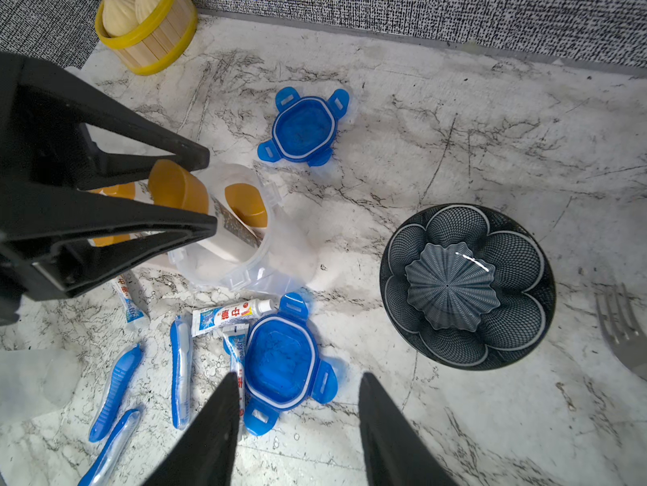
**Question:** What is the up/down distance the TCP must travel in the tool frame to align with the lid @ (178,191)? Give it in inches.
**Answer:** Up: 1.8 inches.

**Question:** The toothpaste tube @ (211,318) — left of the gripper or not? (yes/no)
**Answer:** Yes.

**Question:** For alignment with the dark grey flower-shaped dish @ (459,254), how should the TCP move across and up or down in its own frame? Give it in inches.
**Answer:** Right: 5.6 inches, down: 1.4 inches.

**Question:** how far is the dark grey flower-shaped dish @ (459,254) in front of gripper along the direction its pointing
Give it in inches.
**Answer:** 5.9 inches.

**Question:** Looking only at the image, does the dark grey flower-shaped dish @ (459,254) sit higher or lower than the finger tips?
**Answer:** Higher.

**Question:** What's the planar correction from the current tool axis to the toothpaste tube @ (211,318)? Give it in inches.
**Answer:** Left: 4.1 inches, down: 5.1 inches.

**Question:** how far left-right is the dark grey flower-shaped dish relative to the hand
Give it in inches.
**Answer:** Right: 5.6 inches.

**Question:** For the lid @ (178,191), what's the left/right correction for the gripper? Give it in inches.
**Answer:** Left: 2.5 inches.

